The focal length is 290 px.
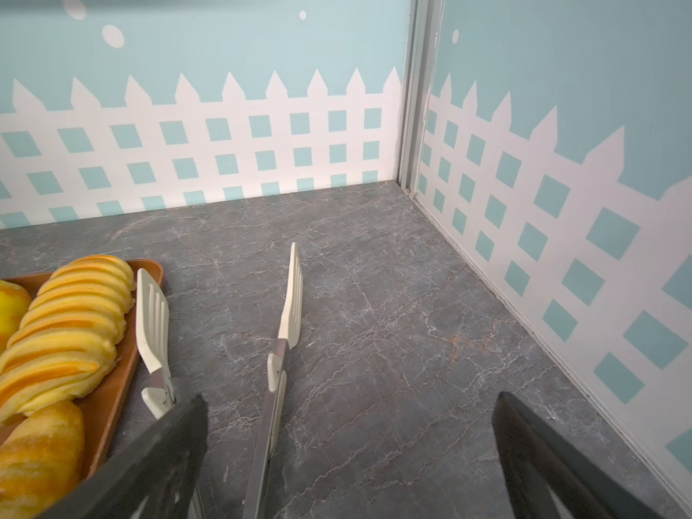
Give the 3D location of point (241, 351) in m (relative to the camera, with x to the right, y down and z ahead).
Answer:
(-0.089, 0.074, 0.254)

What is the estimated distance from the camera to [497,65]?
0.306 meters

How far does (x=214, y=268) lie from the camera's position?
331mm

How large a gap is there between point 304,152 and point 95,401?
38.7 cm

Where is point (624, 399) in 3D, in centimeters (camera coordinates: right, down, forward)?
(23.2, 10.9, 24.3)

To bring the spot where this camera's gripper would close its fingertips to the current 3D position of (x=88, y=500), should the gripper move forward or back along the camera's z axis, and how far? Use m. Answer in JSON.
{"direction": "back", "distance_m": 0.035}

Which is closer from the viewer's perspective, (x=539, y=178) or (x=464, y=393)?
(x=464, y=393)

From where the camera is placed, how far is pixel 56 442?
0.568ft

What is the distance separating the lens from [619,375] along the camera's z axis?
9.57 inches

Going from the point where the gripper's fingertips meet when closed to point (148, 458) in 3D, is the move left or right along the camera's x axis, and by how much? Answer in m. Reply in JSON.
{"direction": "left", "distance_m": 0.048}

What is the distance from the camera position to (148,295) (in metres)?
0.242

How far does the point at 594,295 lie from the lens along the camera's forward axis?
9.86 inches

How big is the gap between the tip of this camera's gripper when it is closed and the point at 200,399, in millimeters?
48

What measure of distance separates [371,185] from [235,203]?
21.9 cm

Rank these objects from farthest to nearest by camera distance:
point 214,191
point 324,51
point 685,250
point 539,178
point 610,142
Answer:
1. point 214,191
2. point 324,51
3. point 539,178
4. point 610,142
5. point 685,250

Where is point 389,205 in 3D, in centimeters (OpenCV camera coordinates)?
(6.6, -7.7, 43.6)

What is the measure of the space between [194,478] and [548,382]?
0.251 m

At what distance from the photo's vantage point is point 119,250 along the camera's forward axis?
355 millimetres

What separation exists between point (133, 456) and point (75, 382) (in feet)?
0.626

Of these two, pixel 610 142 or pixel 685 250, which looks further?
pixel 610 142

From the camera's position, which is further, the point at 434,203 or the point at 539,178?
the point at 434,203

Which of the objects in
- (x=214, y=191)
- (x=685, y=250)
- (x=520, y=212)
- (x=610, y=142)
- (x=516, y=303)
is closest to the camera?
(x=685, y=250)

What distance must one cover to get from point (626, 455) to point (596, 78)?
252 mm

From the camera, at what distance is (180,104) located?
1.299 ft

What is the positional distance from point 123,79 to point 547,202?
513mm

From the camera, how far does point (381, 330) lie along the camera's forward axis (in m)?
0.269

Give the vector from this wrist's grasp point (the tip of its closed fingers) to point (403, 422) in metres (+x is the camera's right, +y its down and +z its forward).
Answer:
(0.041, 0.062, 0.115)
